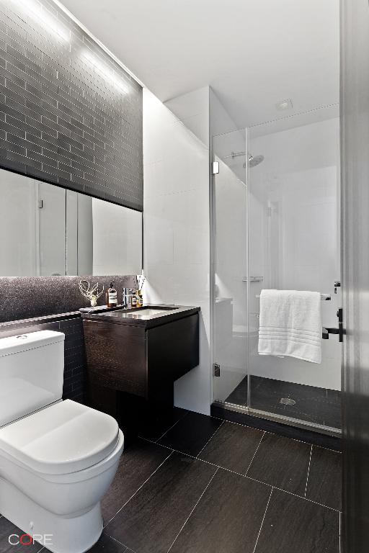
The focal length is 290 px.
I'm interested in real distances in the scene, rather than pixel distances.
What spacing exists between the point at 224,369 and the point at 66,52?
2588 mm

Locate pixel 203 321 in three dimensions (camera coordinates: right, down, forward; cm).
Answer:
(15, 36, 237)

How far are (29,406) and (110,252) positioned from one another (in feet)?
4.18

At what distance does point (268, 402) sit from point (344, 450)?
160cm

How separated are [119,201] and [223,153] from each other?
0.94m

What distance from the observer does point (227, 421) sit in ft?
7.39

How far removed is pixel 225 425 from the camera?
86.7 inches

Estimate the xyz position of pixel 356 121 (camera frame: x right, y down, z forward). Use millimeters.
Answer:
(150, -135, 255)

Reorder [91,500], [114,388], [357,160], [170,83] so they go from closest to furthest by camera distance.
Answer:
[357,160] → [91,500] → [114,388] → [170,83]

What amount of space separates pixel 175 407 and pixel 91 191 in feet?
6.14

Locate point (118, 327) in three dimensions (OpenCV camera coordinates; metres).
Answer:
(-0.43, 0.33, 1.90)

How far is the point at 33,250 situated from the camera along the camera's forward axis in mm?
1831

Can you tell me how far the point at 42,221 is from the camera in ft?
6.16

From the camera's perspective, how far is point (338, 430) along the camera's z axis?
1.91 metres

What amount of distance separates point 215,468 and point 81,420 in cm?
87

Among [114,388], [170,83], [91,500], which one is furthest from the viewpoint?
[170,83]

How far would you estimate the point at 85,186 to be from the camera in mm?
2168

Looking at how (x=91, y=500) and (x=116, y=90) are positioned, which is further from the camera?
(x=116, y=90)

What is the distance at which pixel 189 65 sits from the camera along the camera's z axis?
211 centimetres

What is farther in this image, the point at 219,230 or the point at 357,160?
the point at 219,230

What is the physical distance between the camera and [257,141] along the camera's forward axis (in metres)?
2.22

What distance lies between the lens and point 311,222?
6.67 feet

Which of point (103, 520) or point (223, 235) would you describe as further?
point (223, 235)
